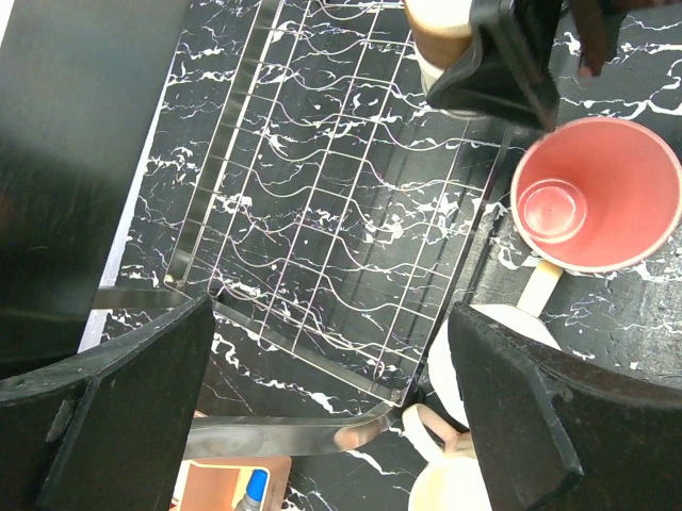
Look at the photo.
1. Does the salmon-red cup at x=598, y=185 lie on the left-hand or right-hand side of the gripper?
I'm going with right.
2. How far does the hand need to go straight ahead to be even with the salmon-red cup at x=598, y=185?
I'd say 15.3 centimeters.
